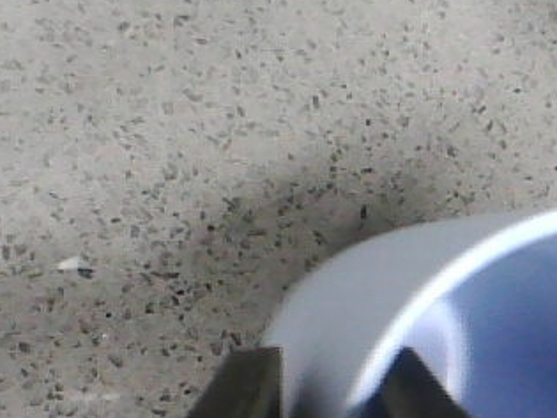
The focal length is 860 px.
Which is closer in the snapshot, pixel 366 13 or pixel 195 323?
pixel 195 323

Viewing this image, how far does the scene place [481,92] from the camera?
0.760ft

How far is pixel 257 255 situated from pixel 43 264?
2.01 inches

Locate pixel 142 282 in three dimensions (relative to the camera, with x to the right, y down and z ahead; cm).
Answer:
(-3.3, 1.8, 21.2)

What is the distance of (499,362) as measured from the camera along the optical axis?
0.190 metres

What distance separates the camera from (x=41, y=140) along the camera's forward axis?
0.705ft

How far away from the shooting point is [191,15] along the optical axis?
0.226m

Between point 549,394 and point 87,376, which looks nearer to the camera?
point 549,394

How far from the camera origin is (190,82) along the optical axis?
222mm

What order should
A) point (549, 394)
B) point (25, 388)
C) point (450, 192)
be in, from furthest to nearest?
point (450, 192) → point (25, 388) → point (549, 394)

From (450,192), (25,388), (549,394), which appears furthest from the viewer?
(450,192)

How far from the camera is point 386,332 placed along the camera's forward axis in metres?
0.105

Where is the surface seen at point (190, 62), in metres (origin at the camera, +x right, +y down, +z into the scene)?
(-0.023, -0.037, 0.223)

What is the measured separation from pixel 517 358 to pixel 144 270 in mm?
90

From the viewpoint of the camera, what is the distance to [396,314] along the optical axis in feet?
0.349

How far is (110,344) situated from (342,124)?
0.262 feet

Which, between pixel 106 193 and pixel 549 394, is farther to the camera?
pixel 106 193

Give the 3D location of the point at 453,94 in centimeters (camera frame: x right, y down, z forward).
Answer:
(4.7, -3.1, 23.0)

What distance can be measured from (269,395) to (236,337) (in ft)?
0.353

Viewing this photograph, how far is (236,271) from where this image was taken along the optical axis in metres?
0.215

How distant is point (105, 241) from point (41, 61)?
1.89 inches

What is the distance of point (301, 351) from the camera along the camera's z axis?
0.460 ft

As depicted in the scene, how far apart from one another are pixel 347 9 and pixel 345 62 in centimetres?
1.5
